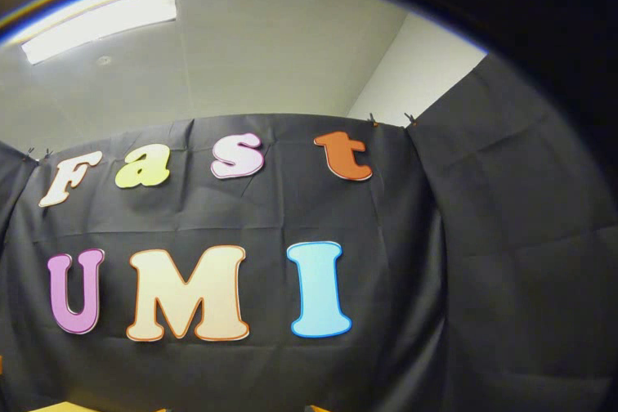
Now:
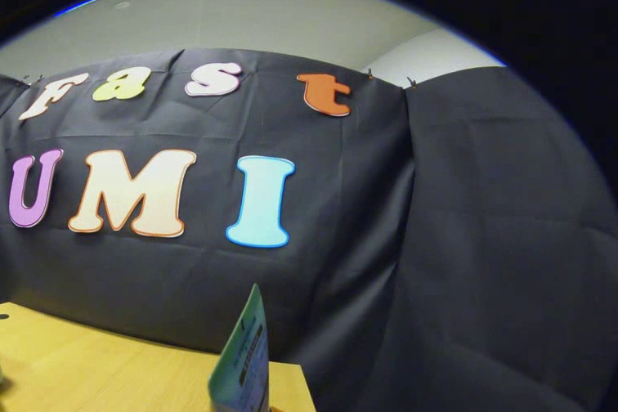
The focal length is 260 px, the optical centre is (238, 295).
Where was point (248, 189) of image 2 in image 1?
[304, 280]
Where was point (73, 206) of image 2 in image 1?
[127, 313]
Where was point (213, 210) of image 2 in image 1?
[274, 306]
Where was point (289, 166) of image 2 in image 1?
[336, 248]
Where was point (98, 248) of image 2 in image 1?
[162, 356]
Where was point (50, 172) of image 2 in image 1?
[94, 276]
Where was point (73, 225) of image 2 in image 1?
[132, 333]
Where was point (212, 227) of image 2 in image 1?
[277, 324]
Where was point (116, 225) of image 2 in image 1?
[179, 332]
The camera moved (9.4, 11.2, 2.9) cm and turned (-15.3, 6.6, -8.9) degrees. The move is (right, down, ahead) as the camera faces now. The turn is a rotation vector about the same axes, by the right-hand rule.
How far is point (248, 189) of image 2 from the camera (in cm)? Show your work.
Match in image 1: (304, 280)
Lens distortion: too large to triangulate
Depth by eye ≈ 65.4 cm
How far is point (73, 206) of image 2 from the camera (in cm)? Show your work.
Match in image 1: (127, 313)
Lens distortion: too large to triangulate
Depth by eye ≈ 60.3 cm
